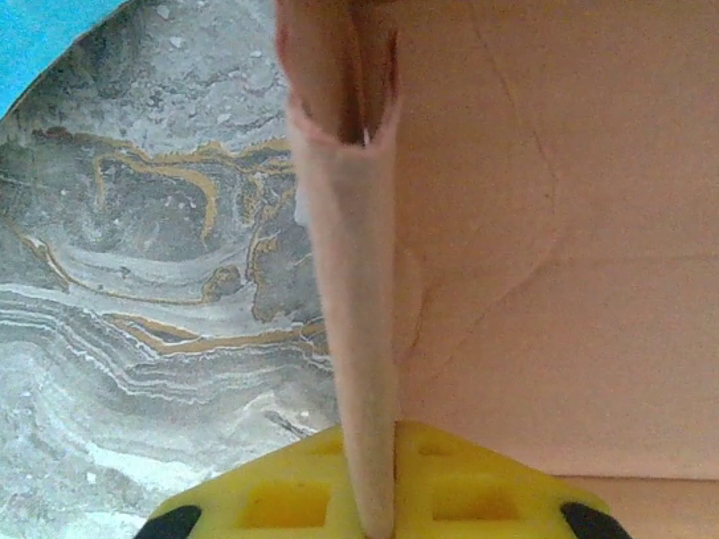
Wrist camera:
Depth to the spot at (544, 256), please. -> Looks like 4.3 inches.
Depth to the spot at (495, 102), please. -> Looks like 4.1 inches.
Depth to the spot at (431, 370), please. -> Looks like 4.5 inches.
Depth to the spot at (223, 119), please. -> Looks like 4.5 inches.
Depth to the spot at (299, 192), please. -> Looks like 4.5 inches.
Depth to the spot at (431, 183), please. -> Looks like 4.2 inches.
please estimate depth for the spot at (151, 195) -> The spot at (151, 195) sits about 4.6 inches away.
